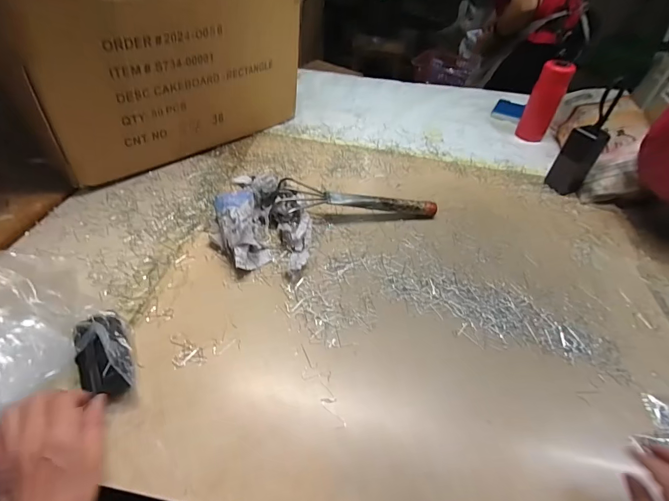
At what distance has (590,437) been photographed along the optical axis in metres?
0.425

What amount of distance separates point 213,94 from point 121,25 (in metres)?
0.198

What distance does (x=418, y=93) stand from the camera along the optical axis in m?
1.089

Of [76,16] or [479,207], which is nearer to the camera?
[76,16]

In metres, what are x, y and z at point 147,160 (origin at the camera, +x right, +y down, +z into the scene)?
(-0.361, -0.173, 0.705)

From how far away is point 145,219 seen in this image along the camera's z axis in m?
0.623

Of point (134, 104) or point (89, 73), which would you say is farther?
point (134, 104)

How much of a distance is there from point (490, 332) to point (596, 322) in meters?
0.165

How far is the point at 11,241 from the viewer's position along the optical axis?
1.818 ft

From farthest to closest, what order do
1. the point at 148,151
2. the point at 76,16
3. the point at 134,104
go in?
1. the point at 148,151
2. the point at 134,104
3. the point at 76,16

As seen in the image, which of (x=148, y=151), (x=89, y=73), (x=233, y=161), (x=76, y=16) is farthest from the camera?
(x=233, y=161)

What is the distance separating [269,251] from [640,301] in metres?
0.572

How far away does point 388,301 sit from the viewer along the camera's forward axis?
0.542m

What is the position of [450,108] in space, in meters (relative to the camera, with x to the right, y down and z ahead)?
(0.318, -0.391, 1.024)

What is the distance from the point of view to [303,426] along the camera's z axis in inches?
15.99

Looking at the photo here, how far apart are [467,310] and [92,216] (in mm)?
623

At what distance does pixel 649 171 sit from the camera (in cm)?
64.6

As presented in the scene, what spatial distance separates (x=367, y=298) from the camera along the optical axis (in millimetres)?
542

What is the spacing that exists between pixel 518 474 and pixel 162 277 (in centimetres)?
51.5

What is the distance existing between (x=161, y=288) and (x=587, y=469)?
0.561 m

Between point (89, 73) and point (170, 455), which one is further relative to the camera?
point (89, 73)

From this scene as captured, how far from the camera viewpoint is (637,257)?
64.0 cm

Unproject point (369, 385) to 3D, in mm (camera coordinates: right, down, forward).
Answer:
(43, 163, 448)
